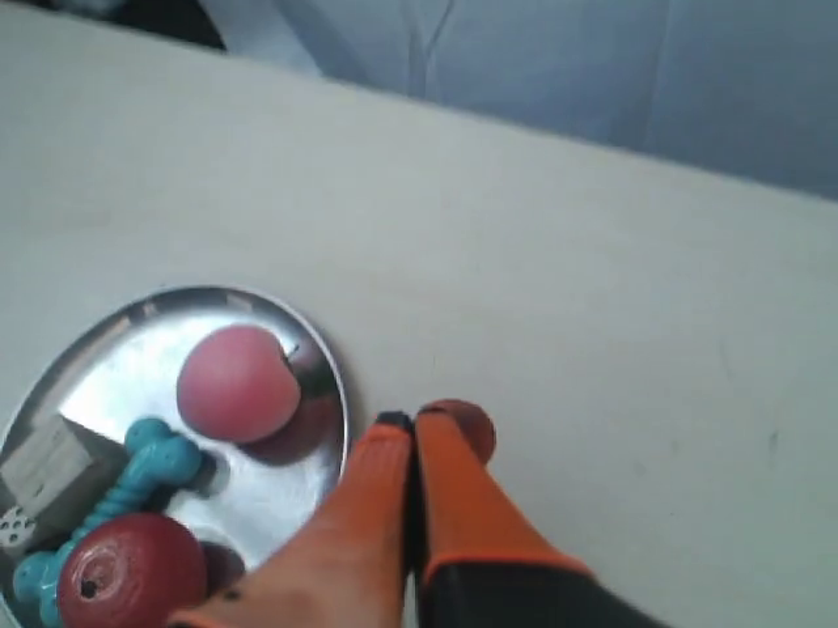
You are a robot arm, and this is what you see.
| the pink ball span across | 7.5 centimetres |
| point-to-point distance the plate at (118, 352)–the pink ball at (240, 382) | 15.1 centimetres |
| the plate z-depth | 50.1 centimetres |
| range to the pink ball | 40.8 centimetres |
